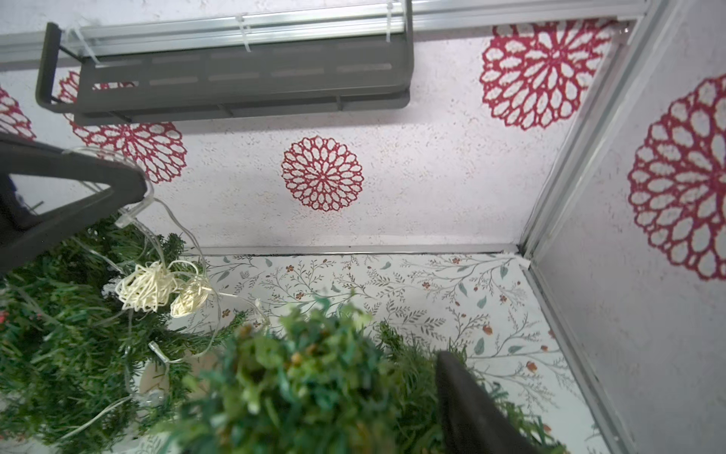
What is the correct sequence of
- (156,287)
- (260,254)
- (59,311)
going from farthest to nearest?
1. (260,254)
2. (156,287)
3. (59,311)

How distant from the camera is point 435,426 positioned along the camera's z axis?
0.071 meters

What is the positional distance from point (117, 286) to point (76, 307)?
0.125ft

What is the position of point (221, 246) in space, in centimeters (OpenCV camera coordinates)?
(-37.1, 5.9, 67.8)

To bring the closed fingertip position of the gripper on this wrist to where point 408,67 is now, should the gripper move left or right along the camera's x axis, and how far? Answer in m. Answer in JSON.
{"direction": "right", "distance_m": 0.059}

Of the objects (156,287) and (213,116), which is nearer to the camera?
(156,287)

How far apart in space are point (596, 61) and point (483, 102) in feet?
0.519

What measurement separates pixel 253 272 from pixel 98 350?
13.06 inches

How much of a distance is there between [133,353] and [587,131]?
68.4 centimetres

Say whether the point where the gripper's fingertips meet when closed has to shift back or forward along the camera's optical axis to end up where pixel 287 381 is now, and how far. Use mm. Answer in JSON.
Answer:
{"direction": "back", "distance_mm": 19}

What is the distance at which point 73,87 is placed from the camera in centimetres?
43.5

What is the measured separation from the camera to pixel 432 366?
0.412 metres

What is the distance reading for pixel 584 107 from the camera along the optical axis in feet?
1.338

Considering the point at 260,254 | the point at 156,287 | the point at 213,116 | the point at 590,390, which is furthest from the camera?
the point at 260,254

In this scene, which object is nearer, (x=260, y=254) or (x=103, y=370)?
(x=103, y=370)

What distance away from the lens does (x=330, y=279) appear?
0.552 meters

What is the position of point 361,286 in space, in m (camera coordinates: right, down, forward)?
(0.004, 0.125, 0.532)

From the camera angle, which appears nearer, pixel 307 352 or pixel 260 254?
pixel 307 352

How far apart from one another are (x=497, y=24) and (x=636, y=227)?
328 millimetres

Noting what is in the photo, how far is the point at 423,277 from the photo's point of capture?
53.6 cm

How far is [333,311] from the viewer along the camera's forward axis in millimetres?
497

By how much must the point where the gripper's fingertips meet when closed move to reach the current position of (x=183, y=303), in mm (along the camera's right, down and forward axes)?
(-211, 40, 207)

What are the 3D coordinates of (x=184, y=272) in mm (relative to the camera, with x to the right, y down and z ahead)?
(-227, 61, 328)

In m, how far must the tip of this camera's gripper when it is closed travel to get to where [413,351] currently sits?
0.366

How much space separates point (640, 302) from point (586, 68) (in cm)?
32.7

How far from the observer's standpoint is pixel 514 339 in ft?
1.416

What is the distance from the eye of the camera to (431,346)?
17.15 inches
